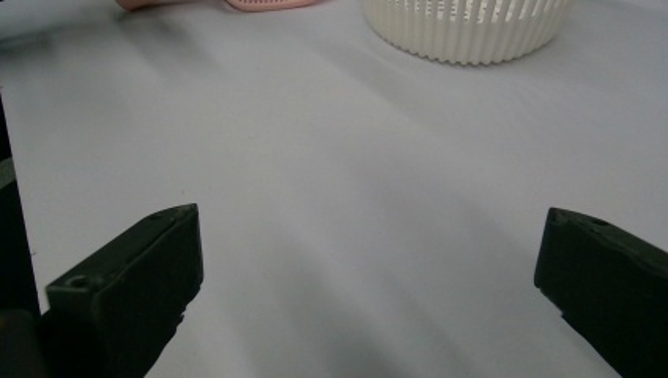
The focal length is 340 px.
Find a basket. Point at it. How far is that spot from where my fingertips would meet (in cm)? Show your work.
Where the fingertips would meet: at (360, 208), depth ≈ 11.2 cm
Basket: at (463, 24), depth ≈ 20.3 cm
Forward = object depth - fingertip depth = 20.3 - 11.2 = 9.1 cm
Right of the fingertips ≈ 6.9 cm
Down from the fingertips ≈ -10.5 cm
Distance = √(forward² + right² + down²) = √(9.1² + 6.9² + (-10.5)²) = 15.5 cm
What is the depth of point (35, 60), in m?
0.313
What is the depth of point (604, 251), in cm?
7.0
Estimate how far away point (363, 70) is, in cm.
23.7
